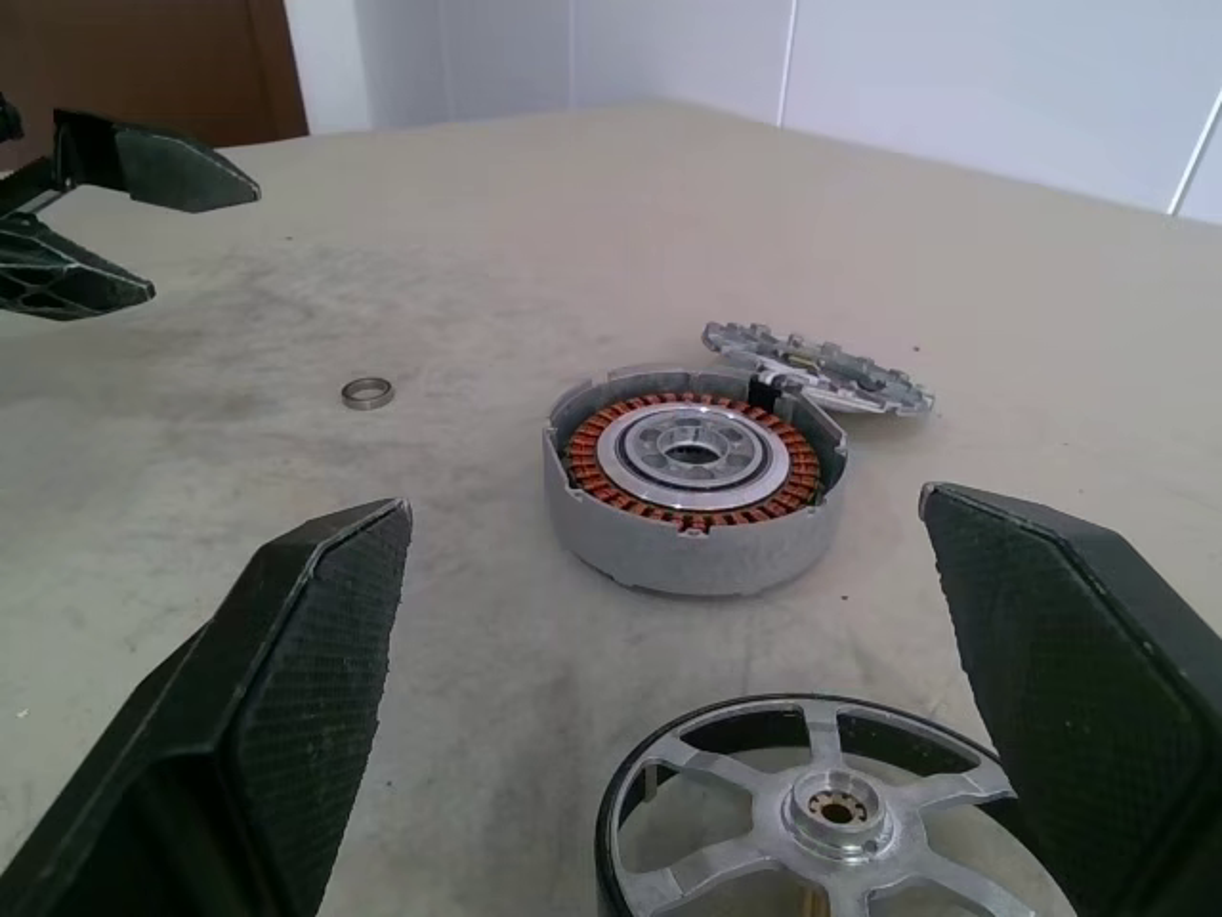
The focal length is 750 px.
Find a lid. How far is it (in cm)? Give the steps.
Location: (846, 383)
Edge pixels: (708, 326), (921, 414)
Size in pixels = sqrt((921 - 708)^2 + (414 - 326)^2) = 230 px
Real size: about 9.2 cm
Distance = focal length * real size / size in pixels = 750 * 9.2 / 230 = 30.0 cm
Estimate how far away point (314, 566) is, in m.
0.074
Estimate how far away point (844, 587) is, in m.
0.211
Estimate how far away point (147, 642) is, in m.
0.193
